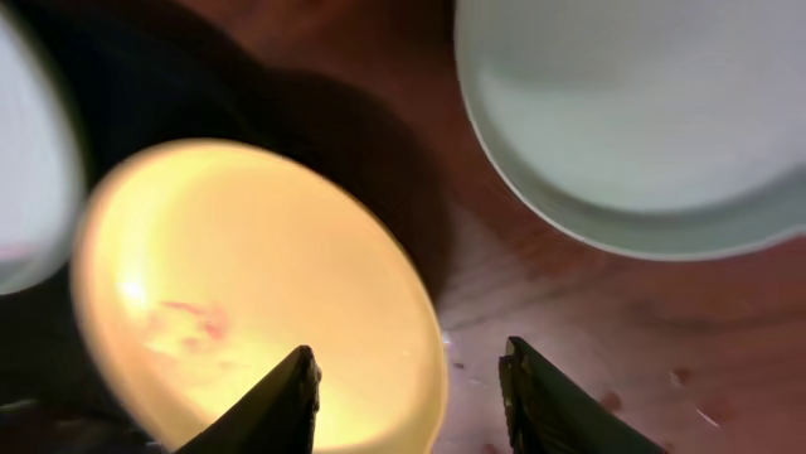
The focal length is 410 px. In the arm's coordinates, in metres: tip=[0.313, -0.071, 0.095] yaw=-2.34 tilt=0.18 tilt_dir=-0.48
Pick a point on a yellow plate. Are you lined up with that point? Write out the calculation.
Yellow plate: at (239, 290)
Where the gripper would land: (411, 243)
Error right in the image ≈ -0.086 m
Error up in the image ≈ -0.026 m
Image right, in the arm's axes = (cos(yaw), sin(yaw)) = (cos(-2.34), sin(-2.34)) = (-0.696, -0.718)
Image up, in the arm's axes = (-sin(yaw), cos(yaw)) = (0.718, -0.696)
Move = error right · image right + error up · image up = -0.086 · (-0.696, -0.718) + (-0.026) · (0.718, -0.696) = (0.041, 0.080) m
Target = tip + move = (0.313, -0.071) + (0.041, 0.080) = (0.354, 0.009) m
Length of the move = √(0.041² + 0.080²) = 0.090 m
Lined up (within 0.02 m)? 0.090 ≥ 0.02, so no
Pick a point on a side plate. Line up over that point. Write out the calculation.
Side plate: at (642, 114)
Where the gripper would land: (411, 243)
Error right in the image ≈ 0.094 m
Error up in the image ≈ 0.060 m
Image right, in the arm's axes = (cos(yaw), sin(yaw)) = (cos(-2.34), sin(-2.34)) = (-0.696, -0.718)
Image up, in the arm's axes = (-sin(yaw), cos(yaw)) = (0.718, -0.696)
Move = error right · image right + error up · image up = 0.094 · (-0.696, -0.718) + 0.060 · (0.718, -0.696) = (-0.022, -0.109) m
Target = tip + move = (0.313, -0.071) + (-0.022, -0.109) = (0.291, -0.180) m
Length of the move = √((-0.022)² + (-0.109)²) = 0.111 m
Lined up before moving (within 0.02 m)? 0.111 ≥ 0.02, so no
